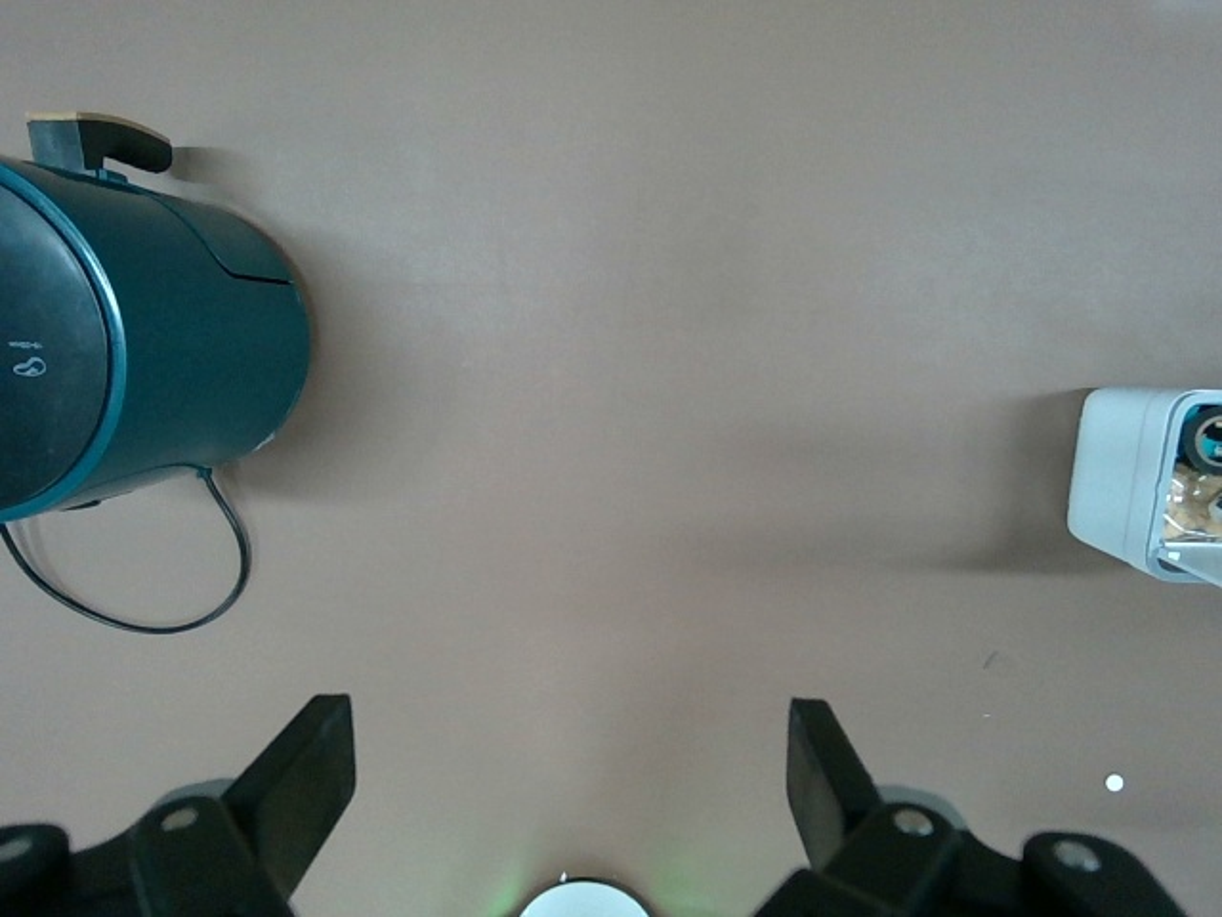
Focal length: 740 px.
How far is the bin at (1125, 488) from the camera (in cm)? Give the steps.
Physical size ≈ 14.6 cm
Edges: (1144, 388), (1144, 572)
Size in pixels = 572 − 388 = 184 px
Depth = focal length × physical size ÷ size in pixels = 740 × 14.6 ÷ 184 = 58.7 cm
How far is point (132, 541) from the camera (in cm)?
69.3
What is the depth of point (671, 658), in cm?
71.3
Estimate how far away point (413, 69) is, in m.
0.620
